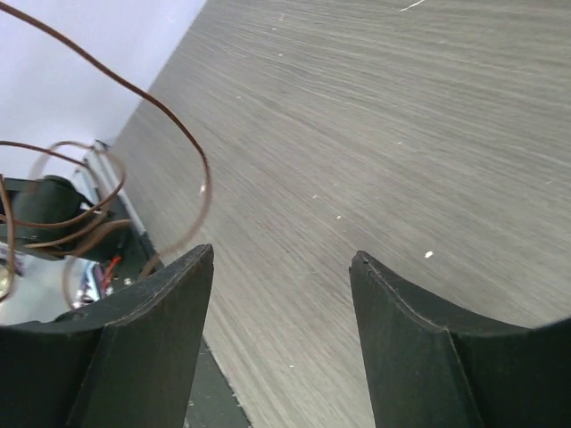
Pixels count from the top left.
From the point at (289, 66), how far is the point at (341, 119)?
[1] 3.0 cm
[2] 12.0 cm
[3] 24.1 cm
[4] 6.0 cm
[2]
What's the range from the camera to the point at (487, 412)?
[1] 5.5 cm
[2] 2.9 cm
[1]
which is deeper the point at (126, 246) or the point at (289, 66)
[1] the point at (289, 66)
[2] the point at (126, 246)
[2]
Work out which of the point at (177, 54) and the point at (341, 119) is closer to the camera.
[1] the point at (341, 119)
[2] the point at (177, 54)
[1]
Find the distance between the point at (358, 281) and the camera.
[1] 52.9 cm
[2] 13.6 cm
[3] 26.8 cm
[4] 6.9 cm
[2]
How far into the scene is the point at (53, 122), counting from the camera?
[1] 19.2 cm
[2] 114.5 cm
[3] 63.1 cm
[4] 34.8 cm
[3]
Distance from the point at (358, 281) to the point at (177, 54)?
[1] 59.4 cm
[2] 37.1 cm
[1]
